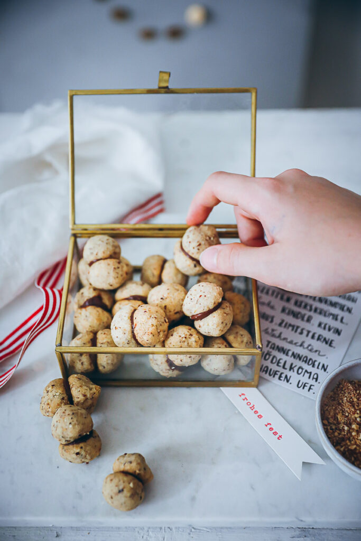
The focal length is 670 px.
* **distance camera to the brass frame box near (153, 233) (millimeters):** 457
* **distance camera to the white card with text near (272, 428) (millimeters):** 406
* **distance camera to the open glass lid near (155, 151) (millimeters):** 543
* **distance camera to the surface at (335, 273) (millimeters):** 368
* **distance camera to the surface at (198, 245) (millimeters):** 419
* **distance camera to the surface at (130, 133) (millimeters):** 546
